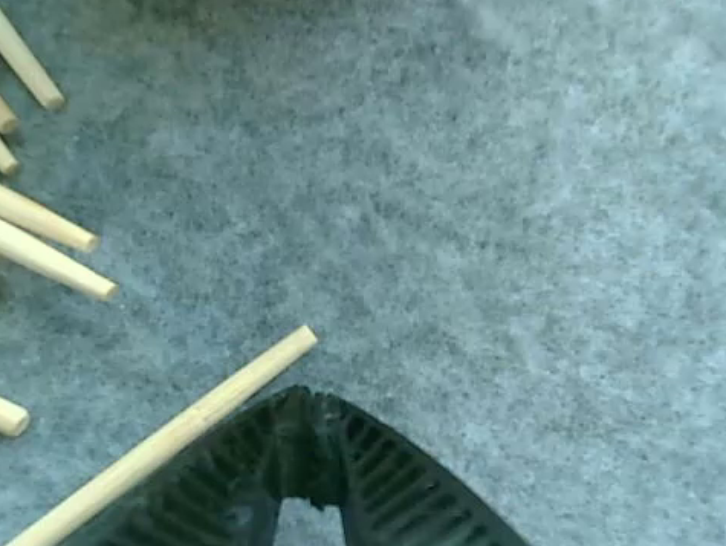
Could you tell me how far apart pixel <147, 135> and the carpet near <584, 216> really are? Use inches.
3.7 in.
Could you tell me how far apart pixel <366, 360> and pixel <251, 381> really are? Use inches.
0.9 in.
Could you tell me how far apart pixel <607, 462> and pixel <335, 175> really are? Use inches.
3.2 in.
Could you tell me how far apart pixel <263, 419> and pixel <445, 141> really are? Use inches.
2.9 in.
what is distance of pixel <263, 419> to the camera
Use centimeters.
11.4 cm.
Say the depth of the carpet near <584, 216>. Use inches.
5.9 in.
